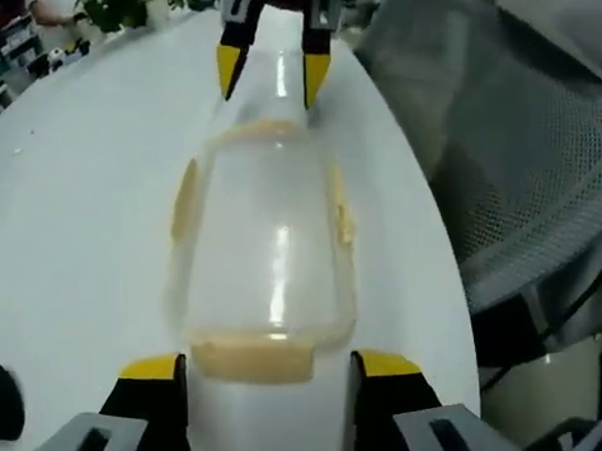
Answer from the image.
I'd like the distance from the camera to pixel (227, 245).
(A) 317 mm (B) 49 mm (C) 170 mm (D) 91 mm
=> C
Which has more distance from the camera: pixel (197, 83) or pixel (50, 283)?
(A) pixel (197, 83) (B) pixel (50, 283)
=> A
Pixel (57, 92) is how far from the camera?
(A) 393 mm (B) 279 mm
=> A
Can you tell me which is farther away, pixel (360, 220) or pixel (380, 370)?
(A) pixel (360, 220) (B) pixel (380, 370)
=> A
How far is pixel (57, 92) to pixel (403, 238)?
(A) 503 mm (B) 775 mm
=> B
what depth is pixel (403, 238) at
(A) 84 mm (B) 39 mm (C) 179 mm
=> C
